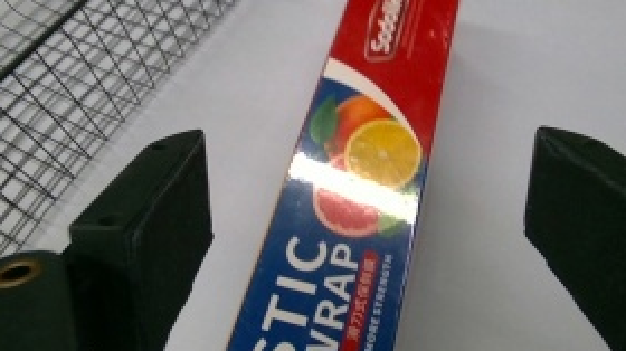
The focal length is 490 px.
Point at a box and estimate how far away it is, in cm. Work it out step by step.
Pixel: (381, 135)
Edge pixels: (290, 174), (419, 201)
Size in pixels = sqrt((419 - 290)^2 + (201 - 174)^2) = 132 px
Physical size: about 4.9 cm
Distance from the camera = focal length * physical size / size in pixels = 490 * 4.9 / 132 = 18.2 cm
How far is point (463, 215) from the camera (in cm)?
22.4
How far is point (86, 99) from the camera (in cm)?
28.8
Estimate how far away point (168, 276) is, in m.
0.076
